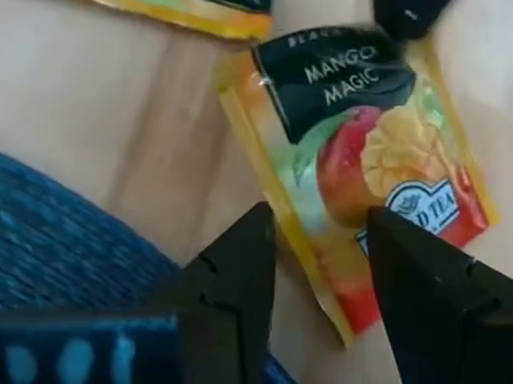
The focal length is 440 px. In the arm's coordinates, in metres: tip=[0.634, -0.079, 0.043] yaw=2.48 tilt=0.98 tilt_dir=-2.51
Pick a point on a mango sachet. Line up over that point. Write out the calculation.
Mango sachet: at (356, 163)
Going straight down, the gripper lands at: (326, 222)
Error right in the image: about 0.003 m
Error up in the image: about 0.011 m
Image right, in the arm's axes = (cos(yaw), sin(yaw)) = (cos(2.48), sin(2.48)) = (-0.789, 0.614)
Image up, in the arm's axes = (-sin(yaw), cos(yaw)) = (-0.614, -0.789)
Move = error right * image right + error up * image up = 0.003 * (-0.789, 0.614) + 0.011 * (-0.614, -0.789) = (-0.009, -0.007) m
Goal = tip + move = (0.634, -0.079) + (-0.009, -0.007) = (0.625, -0.086) m
Length of the move = sqrt((-0.009)^2 + (-0.007)^2) = 0.011 m
Lined up to begin with (within 0.02 m)? 0.011 < 0.02, so yes
